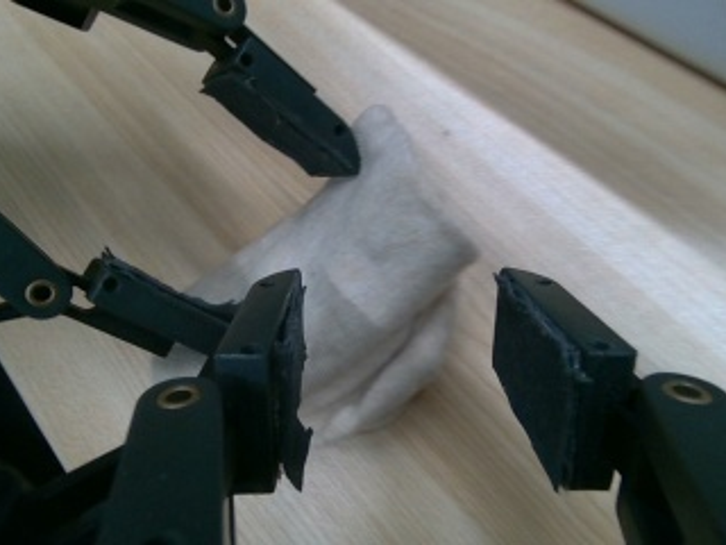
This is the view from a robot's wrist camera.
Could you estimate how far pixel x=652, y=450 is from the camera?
60 mm
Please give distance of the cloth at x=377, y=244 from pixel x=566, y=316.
35 mm
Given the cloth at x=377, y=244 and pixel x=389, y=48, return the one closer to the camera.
the cloth at x=377, y=244
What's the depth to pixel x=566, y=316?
77 mm
